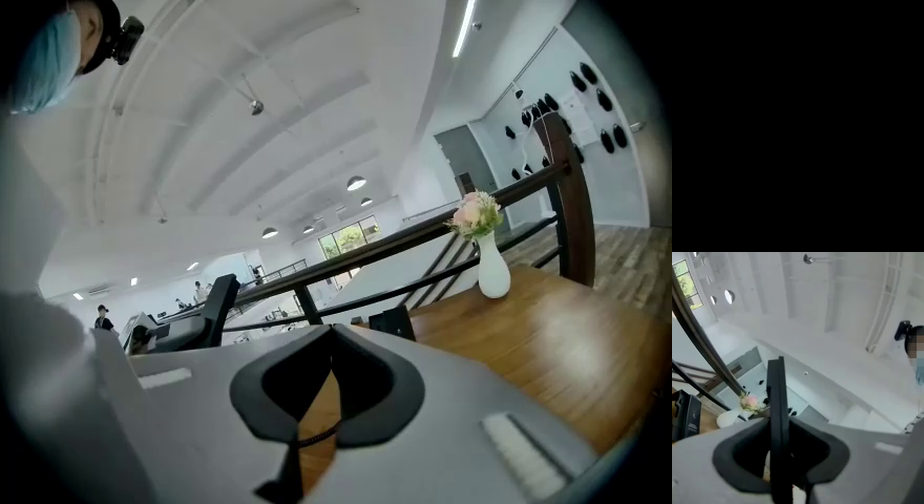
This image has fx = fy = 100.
Q1. Is the surface at (795, 385) set back farther from the camera than the surface at (706, 345)? Reply YES or NO.
A1. YES

Q2. Check: the surface at (826, 396) nearer than 2m to camera? Reply YES or NO.
A2. NO

Q3. Check which of the surface at (711, 382) and the surface at (739, 296) is farther from the camera.
A3. The surface at (739, 296)

Q4. Depth estimate for the surface at (828, 356), please.
A4. 2.20m

Q5. Tell me how far into the scene the surface at (724, 281) sits, measured from the camera.
A5. 2.56m

Q6. Give an estimate of the distance between the surface at (826, 396) and the surface at (711, 382).
A6. 3.82m

